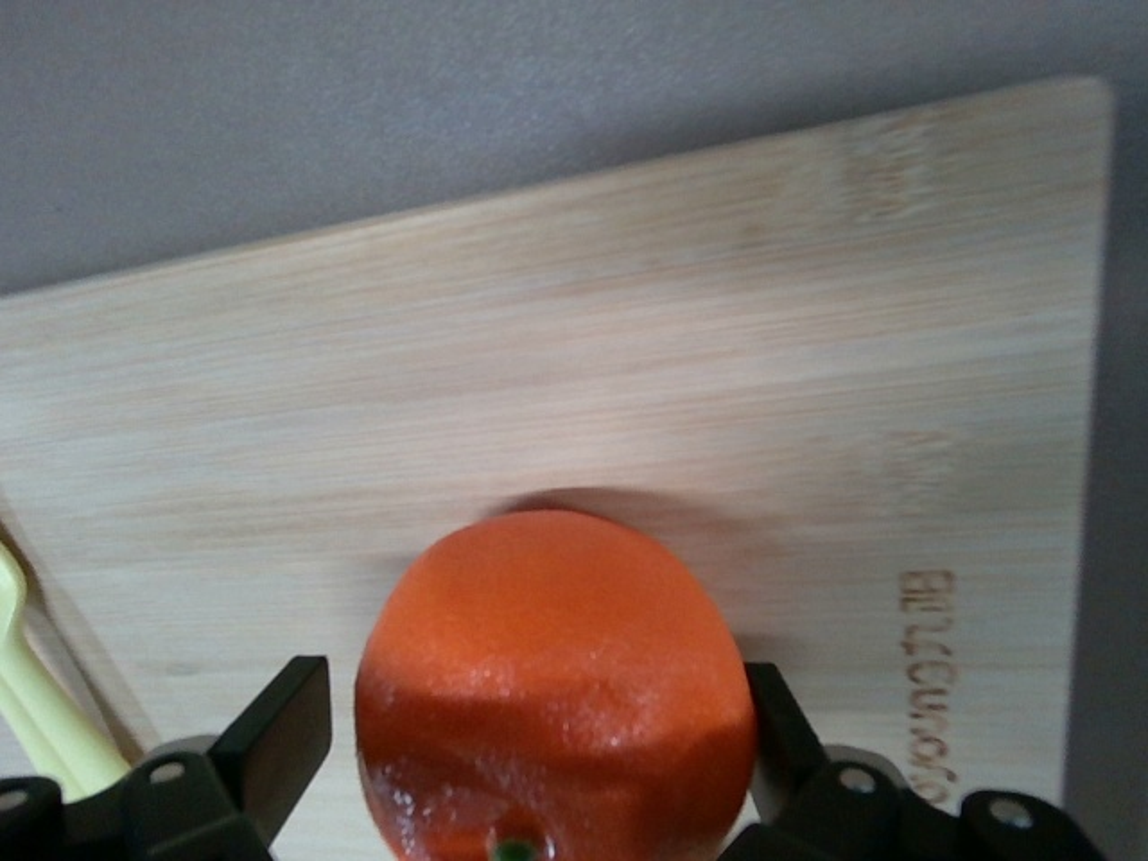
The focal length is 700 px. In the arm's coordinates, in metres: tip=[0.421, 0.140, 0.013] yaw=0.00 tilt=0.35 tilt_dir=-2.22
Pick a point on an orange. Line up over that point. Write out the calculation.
Orange: pixel (556, 709)
Going straight down, the gripper lands at: (544, 679)
Error right in the picture ~ 0.017 m
Error up in the picture ~ 0.039 m, ignoring height (the point only appears below the landing spot because of the viewpoint)
Picture right, in the arm's axes = (cos(yaw), sin(yaw)) = (cos(0.00), sin(0.00)) = (1.000, 0.000)
Picture up, in the arm's axes = (-sin(yaw), cos(yaw)) = (0.000, 1.000)
Move = error right * picture right + error up * picture up = 0.017 * (1.000, 0.000) + 0.039 * (0.000, 1.000) = (0.017, 0.039) m
Target = tip + move = (0.421, 0.140) + (0.017, 0.039) = (0.438, 0.179) m
Length of the move = sqrt(0.017**2 + 0.039**2) = 0.043 m
Lined up before moving (within 0.02 m)? 0.043 >= 0.02, so no
